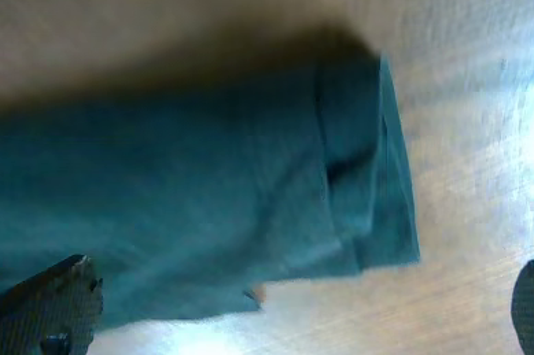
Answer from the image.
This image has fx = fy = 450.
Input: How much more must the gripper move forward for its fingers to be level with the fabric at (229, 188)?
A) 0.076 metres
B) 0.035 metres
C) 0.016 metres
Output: A) 0.076 metres
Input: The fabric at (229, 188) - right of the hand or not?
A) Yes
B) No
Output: B) No
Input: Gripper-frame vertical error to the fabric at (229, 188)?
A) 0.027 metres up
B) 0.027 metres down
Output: B) 0.027 metres down
